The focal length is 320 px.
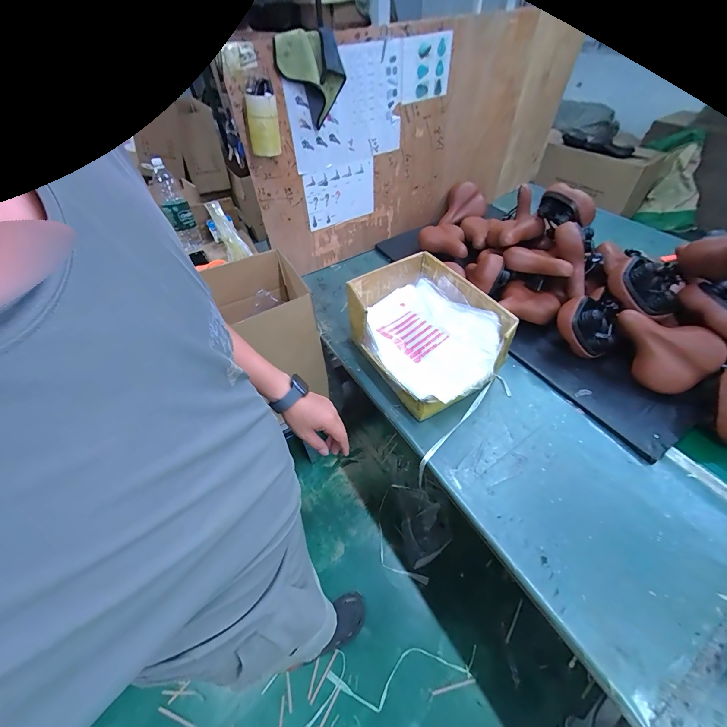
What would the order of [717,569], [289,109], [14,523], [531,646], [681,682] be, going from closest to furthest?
[14,523], [681,682], [717,569], [289,109], [531,646]

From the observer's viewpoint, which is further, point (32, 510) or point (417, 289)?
point (417, 289)

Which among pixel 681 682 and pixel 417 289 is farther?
pixel 417 289

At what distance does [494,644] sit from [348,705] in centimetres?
51.5

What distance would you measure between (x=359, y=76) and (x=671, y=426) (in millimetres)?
1339

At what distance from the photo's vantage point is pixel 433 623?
3.723ft

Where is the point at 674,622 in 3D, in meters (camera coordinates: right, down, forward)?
(0.569, 0.474, 0.584)

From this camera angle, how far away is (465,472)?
0.770 meters

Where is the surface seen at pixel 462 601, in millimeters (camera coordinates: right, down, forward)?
(362, 871, 1168)

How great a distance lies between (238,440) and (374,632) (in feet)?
3.974

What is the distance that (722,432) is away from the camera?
30.47 inches

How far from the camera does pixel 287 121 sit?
0.961m

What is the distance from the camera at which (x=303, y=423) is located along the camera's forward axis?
22.06 inches

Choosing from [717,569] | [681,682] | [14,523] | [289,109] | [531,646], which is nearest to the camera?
[14,523]

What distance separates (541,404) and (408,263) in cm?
56.8

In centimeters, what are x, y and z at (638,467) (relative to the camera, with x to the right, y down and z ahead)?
(65.3, 24.6, 75.7)

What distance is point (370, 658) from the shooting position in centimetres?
108.3

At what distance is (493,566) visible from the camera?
1.206 meters

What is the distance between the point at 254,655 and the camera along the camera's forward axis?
1.280ft

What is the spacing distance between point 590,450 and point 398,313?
63.6 cm

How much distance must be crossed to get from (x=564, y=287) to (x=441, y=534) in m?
1.035

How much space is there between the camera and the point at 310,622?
44.9cm

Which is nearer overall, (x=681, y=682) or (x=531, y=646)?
(x=681, y=682)
